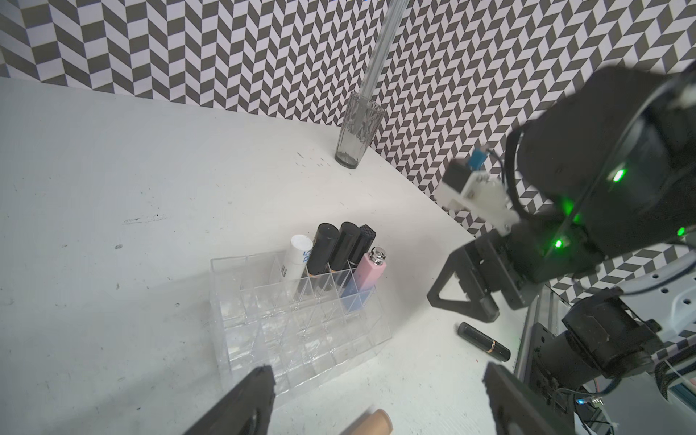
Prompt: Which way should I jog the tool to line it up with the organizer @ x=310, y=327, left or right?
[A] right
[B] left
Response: B

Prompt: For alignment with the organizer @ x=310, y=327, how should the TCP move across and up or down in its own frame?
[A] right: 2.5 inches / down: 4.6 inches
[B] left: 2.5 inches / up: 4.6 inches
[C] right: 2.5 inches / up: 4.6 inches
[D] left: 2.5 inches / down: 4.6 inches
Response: D

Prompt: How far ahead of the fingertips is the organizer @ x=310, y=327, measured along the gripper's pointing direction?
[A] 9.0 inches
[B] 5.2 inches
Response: B

